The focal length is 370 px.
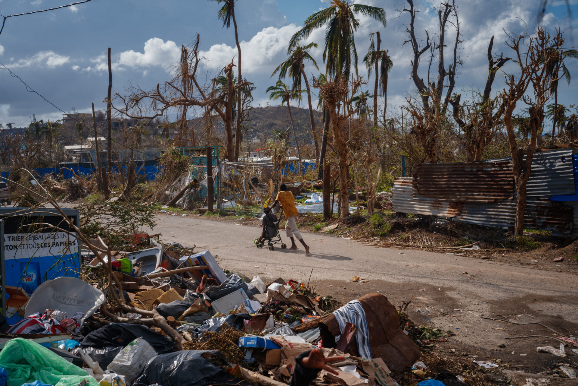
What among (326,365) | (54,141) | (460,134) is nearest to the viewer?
(326,365)

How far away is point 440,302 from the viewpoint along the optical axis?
18.6 ft

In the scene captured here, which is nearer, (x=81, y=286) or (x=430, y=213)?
(x=81, y=286)

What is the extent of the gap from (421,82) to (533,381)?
25.3 metres

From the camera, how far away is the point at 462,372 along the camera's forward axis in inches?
145

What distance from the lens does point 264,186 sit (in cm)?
1770

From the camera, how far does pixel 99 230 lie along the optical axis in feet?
24.5

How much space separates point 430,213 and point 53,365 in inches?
372

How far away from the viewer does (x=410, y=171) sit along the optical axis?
40.8 feet

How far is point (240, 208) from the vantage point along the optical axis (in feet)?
57.7

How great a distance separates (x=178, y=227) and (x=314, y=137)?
7874 millimetres

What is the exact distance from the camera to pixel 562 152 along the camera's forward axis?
7.88 m

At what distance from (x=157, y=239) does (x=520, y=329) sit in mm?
7843

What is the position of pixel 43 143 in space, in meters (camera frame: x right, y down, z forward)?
(-29.38, -5.86, 43.94)

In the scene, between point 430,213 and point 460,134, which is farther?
point 460,134

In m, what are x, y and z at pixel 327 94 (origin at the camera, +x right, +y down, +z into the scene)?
(1.21, -3.13, 11.68)

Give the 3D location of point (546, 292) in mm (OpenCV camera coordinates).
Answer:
(4138, 1591, 5898)

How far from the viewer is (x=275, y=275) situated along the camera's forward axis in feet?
23.9

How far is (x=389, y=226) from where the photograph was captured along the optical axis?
1073cm

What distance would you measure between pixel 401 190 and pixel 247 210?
8134 mm

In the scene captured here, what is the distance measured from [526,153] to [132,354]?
8716 millimetres

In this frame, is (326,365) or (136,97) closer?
(326,365)

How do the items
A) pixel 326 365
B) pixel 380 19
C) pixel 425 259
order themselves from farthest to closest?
pixel 380 19, pixel 425 259, pixel 326 365
